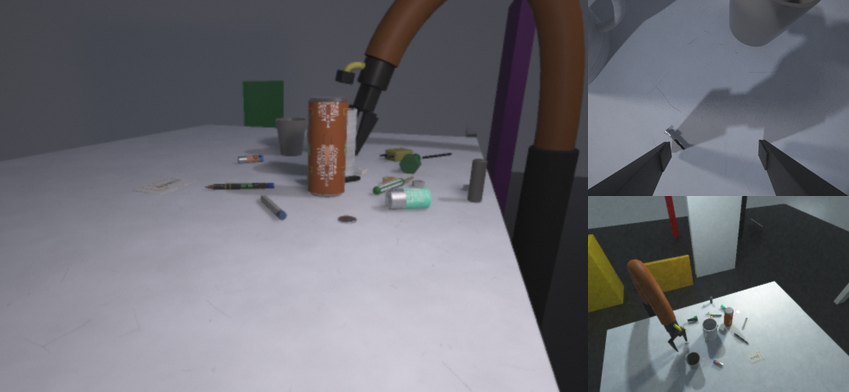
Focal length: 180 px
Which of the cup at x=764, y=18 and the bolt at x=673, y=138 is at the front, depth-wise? the cup
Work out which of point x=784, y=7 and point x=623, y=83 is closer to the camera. point x=784, y=7
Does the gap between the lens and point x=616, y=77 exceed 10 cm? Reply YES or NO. YES
